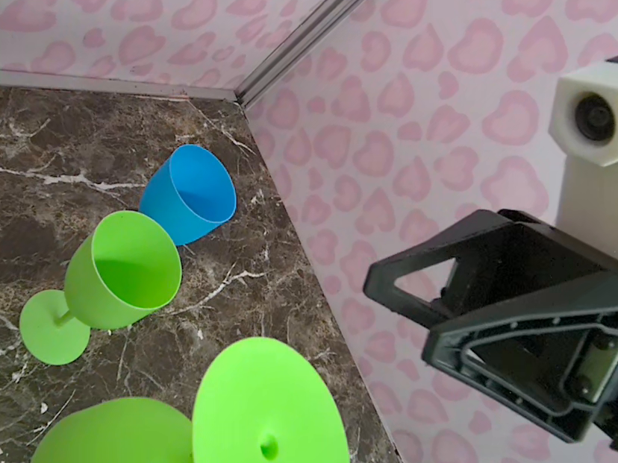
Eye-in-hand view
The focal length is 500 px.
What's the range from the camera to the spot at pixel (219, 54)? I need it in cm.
It's 81.5 cm away.

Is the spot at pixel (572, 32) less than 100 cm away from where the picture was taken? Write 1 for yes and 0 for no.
1

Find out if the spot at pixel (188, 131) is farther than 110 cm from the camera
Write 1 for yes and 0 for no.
0

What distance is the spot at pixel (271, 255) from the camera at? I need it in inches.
Close to 31.4 in.

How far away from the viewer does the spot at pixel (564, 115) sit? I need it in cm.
About 23.4 cm from the camera.

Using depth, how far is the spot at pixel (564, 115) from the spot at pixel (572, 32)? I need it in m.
My estimate is 0.567 m.

